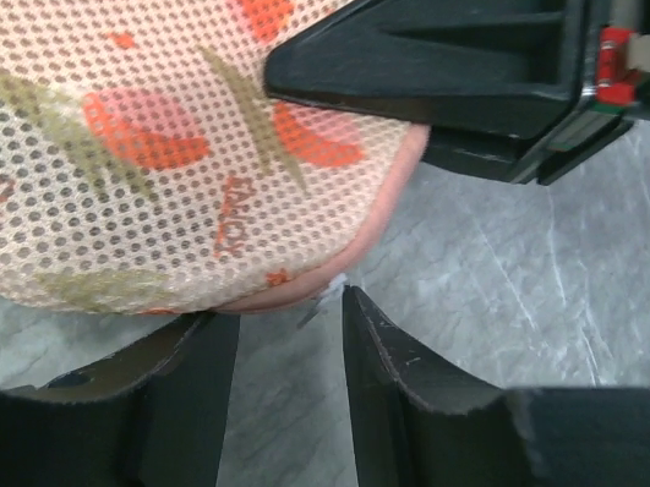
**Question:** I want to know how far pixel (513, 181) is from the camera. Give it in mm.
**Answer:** Depth: 165 millimetres.

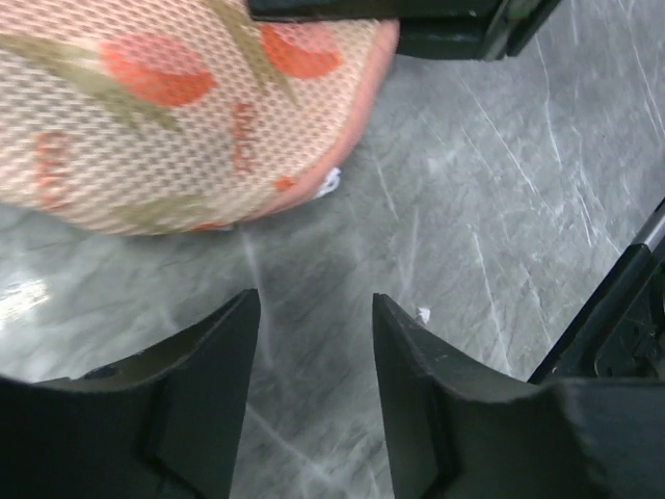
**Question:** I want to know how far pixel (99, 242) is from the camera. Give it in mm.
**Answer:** Depth: 148 millimetres.

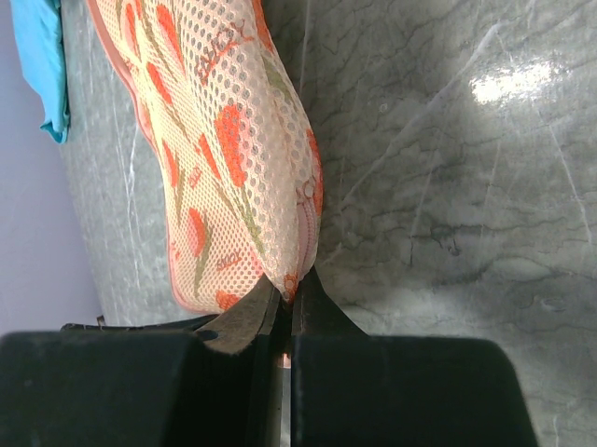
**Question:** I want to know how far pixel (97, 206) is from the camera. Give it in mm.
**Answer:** Depth: 537 millimetres.

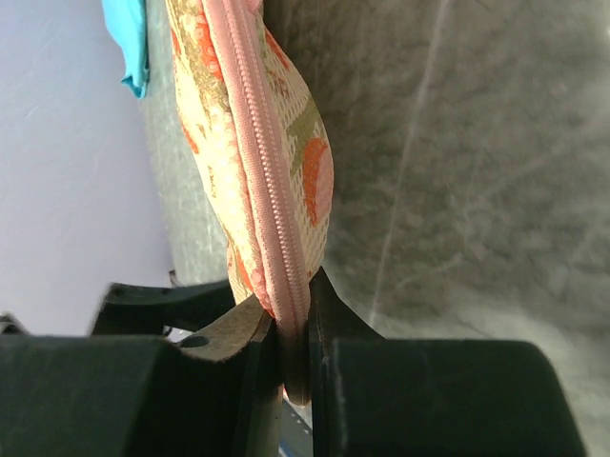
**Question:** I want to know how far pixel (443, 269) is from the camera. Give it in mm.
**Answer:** Depth: 157 millimetres.

